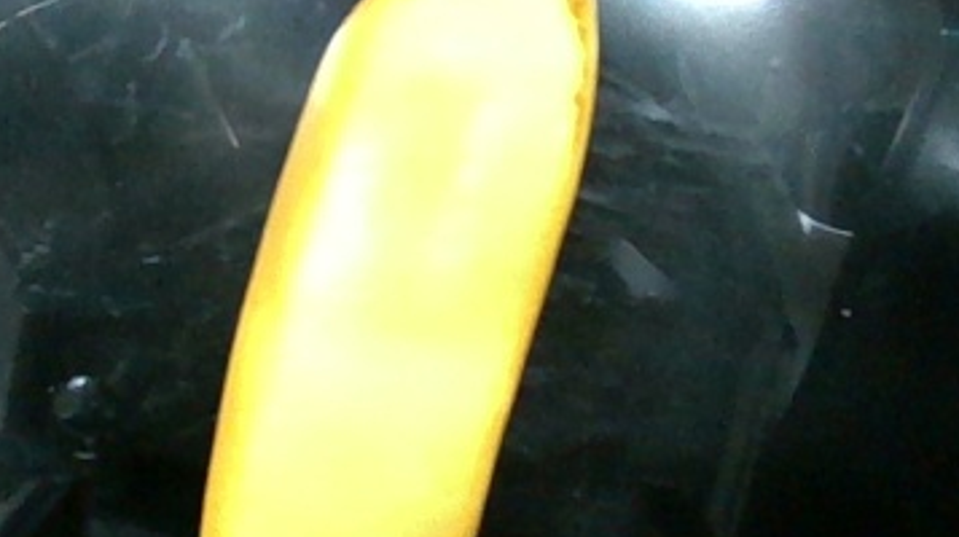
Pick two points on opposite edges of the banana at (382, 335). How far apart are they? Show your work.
Real size: about 3.5 cm
Edges: (240, 311), (526, 360)
Apparent size = sqrt((526 - 240)^2 + (360 - 311)^2) = 290 px
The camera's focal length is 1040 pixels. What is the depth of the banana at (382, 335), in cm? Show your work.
Depth = focal length * real size / apparent size = 1040 * 3.5 / 290 = 12.6 cm
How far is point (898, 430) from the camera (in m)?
0.161
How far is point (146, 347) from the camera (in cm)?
15.7
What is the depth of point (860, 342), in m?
0.158
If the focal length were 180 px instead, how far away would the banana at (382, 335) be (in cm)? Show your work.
Depth = focal length * real size / apparent size = 180 * 3.5 / 290 = 2.2 cm
